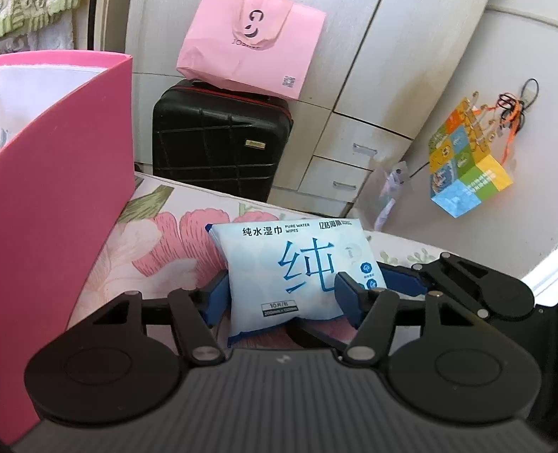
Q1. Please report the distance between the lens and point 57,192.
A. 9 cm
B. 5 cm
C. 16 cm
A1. A. 9 cm

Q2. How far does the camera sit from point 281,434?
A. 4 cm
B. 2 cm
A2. A. 4 cm

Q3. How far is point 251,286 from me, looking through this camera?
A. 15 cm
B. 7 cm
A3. A. 15 cm

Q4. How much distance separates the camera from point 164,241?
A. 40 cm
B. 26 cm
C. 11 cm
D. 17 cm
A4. D. 17 cm

